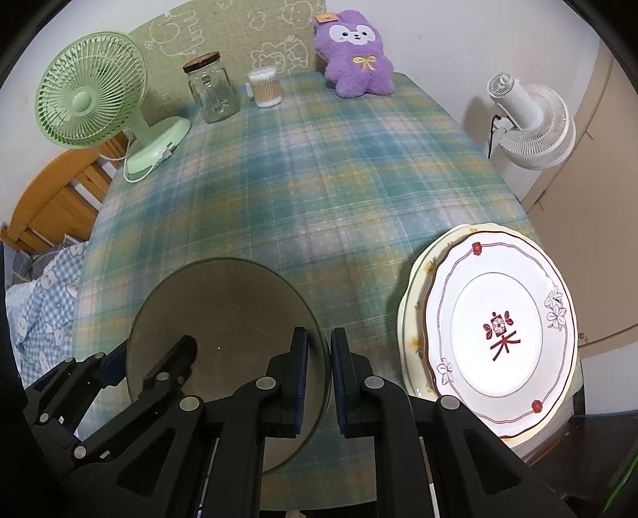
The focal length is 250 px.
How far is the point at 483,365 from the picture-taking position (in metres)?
0.160

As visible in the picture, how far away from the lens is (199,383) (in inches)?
5.47

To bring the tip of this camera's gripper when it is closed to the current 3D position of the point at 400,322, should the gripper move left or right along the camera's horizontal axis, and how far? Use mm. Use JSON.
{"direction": "right", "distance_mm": 62}

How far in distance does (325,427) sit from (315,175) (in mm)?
279

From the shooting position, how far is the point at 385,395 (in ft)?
0.231

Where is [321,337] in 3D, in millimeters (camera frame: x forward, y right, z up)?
(112, 2, -30)

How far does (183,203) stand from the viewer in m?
0.301

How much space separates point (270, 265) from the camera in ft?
0.812

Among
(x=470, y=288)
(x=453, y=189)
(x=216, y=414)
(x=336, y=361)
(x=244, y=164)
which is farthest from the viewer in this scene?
(x=244, y=164)

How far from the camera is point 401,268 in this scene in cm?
23.2

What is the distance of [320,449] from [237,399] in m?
0.156

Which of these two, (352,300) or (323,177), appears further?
(323,177)

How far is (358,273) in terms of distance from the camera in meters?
0.235

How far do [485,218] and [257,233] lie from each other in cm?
27.3

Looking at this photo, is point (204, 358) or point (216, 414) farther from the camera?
point (204, 358)

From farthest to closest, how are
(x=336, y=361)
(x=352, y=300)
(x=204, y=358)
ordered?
1. (x=352, y=300)
2. (x=204, y=358)
3. (x=336, y=361)

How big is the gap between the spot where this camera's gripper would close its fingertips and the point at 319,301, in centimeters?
9.9

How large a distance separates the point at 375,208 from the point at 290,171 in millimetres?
122

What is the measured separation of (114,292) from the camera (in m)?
0.256

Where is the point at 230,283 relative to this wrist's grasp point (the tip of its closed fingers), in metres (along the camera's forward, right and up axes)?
(0.010, -0.052, 0.030)

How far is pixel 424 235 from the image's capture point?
0.244 m

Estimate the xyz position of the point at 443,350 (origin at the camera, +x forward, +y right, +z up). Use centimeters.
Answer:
(15.2, 8.9, -5.5)

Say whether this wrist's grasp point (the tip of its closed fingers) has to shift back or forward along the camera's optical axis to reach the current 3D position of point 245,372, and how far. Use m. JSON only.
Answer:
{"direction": "forward", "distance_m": 0.021}

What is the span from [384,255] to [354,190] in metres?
0.091

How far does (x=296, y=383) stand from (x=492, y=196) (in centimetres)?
33.4

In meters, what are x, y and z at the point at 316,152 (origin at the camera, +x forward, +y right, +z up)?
(0.310, -0.001, 0.166)

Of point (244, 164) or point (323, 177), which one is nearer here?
point (323, 177)
